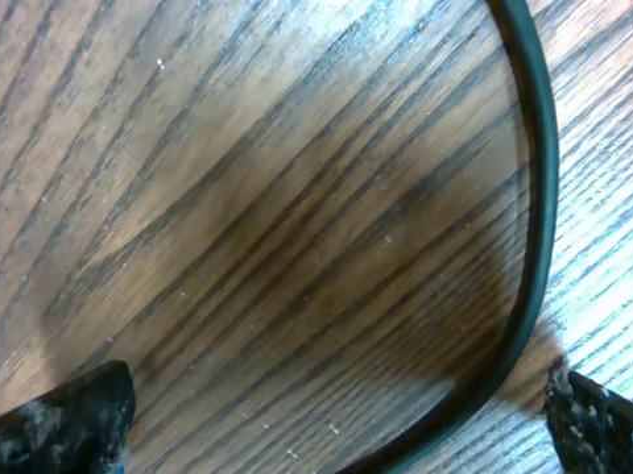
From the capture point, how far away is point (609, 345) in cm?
8.8

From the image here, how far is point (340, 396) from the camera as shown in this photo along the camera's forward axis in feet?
0.325

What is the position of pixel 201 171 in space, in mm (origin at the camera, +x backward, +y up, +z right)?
(-89, 13, -23)

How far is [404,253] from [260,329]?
36 mm

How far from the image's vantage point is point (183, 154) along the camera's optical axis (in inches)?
3.47

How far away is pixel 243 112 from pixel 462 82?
4.2 centimetres

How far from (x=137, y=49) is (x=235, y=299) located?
0.176 ft

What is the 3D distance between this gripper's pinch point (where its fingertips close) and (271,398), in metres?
0.018

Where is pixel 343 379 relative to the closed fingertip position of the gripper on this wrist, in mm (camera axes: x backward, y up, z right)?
(-3, 1, 0)

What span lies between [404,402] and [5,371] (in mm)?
96

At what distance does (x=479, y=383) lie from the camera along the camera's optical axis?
0.094 m

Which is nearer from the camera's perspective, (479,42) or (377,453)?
(479,42)

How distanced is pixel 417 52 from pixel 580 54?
30mm

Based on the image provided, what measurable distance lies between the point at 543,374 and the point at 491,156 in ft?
0.166

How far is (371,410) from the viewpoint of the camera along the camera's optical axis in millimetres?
99

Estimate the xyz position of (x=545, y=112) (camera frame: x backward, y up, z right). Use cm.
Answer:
(-7.7, 2.3, 4.3)

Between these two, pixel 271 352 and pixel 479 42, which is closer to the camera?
pixel 479 42

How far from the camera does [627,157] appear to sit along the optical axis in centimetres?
7.8

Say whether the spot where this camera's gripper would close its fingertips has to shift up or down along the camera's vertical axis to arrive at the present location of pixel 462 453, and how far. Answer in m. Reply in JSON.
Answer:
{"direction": "down", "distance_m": 0.018}

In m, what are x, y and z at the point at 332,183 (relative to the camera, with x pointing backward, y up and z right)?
(-0.086, 0.011, 0.003)

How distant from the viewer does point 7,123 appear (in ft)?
0.300

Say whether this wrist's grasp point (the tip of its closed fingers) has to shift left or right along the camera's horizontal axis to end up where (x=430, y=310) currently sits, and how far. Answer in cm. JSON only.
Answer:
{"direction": "right", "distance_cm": 1.9}

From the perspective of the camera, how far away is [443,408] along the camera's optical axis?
0.097m

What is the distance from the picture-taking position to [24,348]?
0.106 meters
